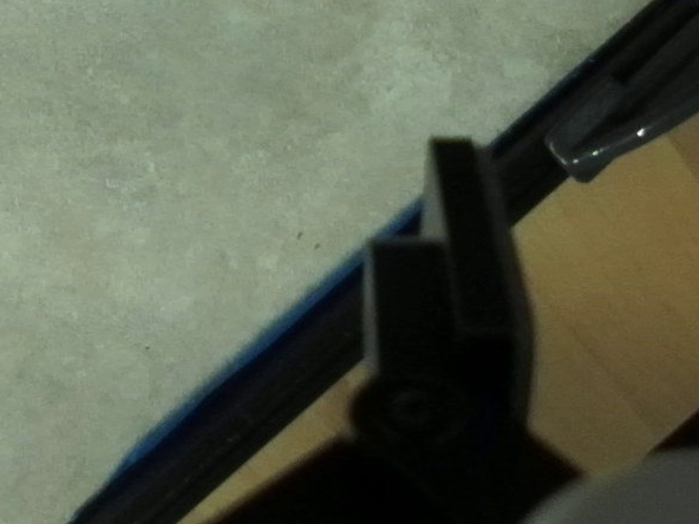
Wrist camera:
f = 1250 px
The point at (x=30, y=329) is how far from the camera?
Somewhere near 40.0 cm.
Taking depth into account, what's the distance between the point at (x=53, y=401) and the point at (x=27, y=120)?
Estimated: 9.8 cm.
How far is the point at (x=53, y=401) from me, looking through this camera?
Looks like 41.4 cm.
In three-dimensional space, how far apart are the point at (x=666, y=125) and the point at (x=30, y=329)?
I'd say 21.2 cm.
